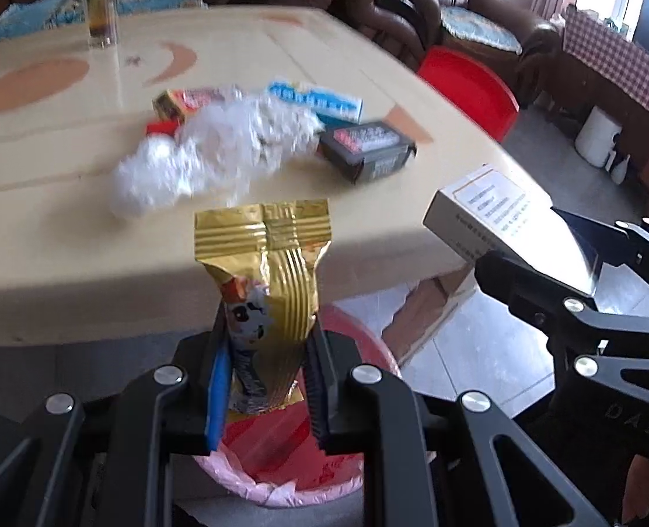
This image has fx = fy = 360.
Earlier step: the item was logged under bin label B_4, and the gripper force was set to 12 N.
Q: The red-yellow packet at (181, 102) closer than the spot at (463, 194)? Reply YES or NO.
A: NO
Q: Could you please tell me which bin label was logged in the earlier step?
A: B_4
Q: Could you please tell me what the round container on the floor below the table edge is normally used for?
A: Holding rubbish
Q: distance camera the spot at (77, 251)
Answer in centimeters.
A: 21.0cm
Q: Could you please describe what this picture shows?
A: A black gripper holds a shiny gold packet above a lined bin beside a table with small boxes and crumpled clear plastic on it, while another gripper on the right holds a white box.
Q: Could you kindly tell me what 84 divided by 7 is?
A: 12
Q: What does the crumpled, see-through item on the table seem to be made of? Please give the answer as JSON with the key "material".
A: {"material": "plastic"}
